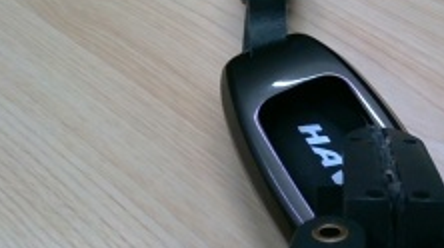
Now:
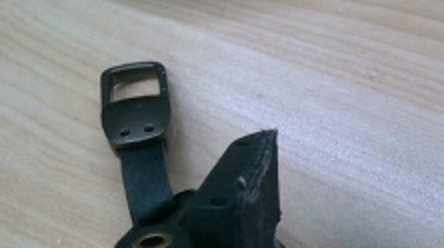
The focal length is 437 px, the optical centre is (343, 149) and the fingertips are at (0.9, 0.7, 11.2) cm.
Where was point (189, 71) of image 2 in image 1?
[428, 37]
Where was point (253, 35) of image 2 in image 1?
out of view
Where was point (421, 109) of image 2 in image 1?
out of view
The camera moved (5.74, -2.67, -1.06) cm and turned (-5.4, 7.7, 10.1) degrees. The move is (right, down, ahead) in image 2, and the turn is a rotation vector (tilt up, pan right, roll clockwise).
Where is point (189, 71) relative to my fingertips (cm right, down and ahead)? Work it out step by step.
Match in image 1: (428, 37)
Lens distortion: small
Without the rotation = (428, 37) rotated by (5.4, -7.7, -10.1) degrees = (345, -14)
Shift in x = 345 − 189 = 156 px
Pixels from centre = 345 − 343 = 2 px
Depth = (focal length × move right − pixels from centre × move ahead) ÷ shift = (437 × 5.74 − 2 × (-1.06)) ÷ 156 = (2508.38 − (-2.12)) ÷ 156 = 2510.5 ÷ 156 = 16.1 cm
Right of the camera = (x − centre x) × depth ÷ focal length = (189 − 343) × 16.1 ÷ 437 = -5.7 cm
Down from the camera = (y − centre y) × depth ÷ focal length = (71 − 149) × 16.1 ÷ 437 = -2.9 cm
Offset = (right, down, depth) − fingertips = (-5.7, -2.9, 16.1) − (0.9, 0.7, 11.2) = (-6.6, -3.6, 4.9) cm
Between the fingers? no
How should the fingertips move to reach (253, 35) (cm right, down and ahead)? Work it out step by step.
Match in image 1: out of view, so can't triangulate
Depth ≈ 16.7 cm
Right of the camera = (x − centre x) × depth ÷ focal length = (253 − 343) × 16.7 ÷ 437 = -3.4 cm
Down from the camera = (y − centre y) × depth ÷ focal length = (35 − 149) × 16.7 ÷ 437 = -4.4 cm
Offset = (right, down, depth) − fingertips = (-3.4, -4.4, 16.7) − (0.9, 0.7, 11.2) = (-4.3, -5.1, 5.5) cm
Between the fingers? no
